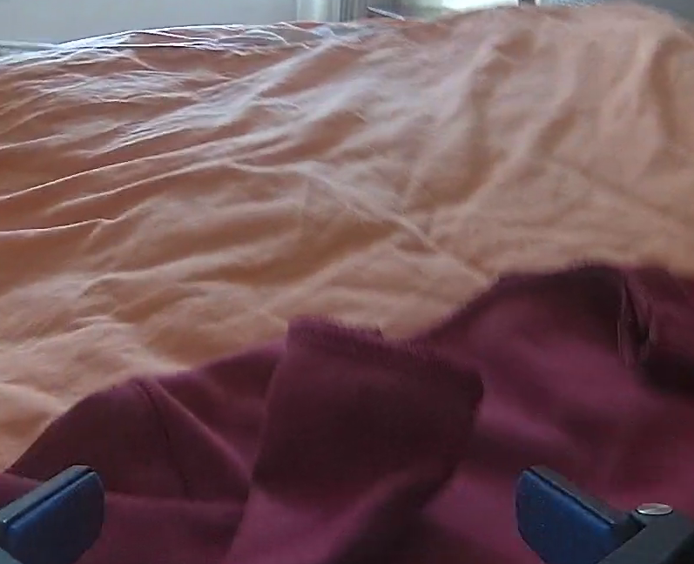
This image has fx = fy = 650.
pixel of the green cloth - Not visible
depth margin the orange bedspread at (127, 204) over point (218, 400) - 167 millimeters
